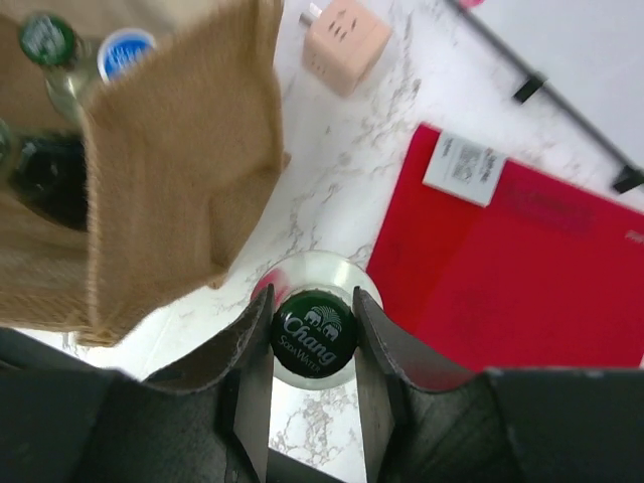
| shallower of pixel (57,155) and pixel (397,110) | pixel (57,155) |
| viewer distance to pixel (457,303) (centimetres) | 39.2 |
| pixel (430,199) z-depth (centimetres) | 39.0 |
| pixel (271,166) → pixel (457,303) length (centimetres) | 22.6 |
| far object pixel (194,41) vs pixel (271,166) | pixel (271,166) |
